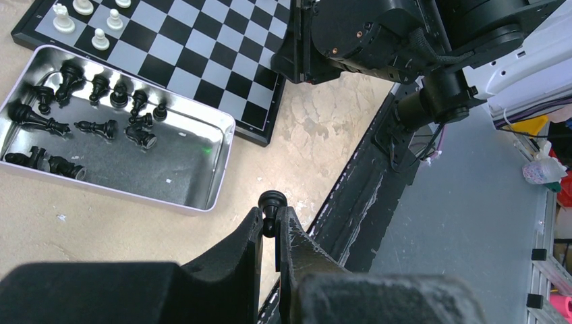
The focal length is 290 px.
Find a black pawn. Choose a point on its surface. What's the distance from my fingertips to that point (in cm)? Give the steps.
Where the fingertips would meet: pixel (275, 213), depth ≈ 14.8 cm
Black pawn: pixel (44, 91), depth ≈ 27.8 cm
Ahead = object depth - fingertip depth = 27.8 - 14.8 = 13.0 cm
Right of the fingertips ≈ -23.1 cm
Down from the fingertips ≈ -9.6 cm
Straight-line distance = √(ahead² + right² + down²) = √(13.0² + (-23.1)² + (-9.6)²) = 28.2 cm
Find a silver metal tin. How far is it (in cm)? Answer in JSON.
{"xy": [167, 177], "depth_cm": 32.6}
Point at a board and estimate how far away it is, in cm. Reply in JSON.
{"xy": [197, 46], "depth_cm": 36.8}
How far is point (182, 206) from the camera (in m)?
0.282
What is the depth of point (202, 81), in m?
0.360
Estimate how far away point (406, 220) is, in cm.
48.8
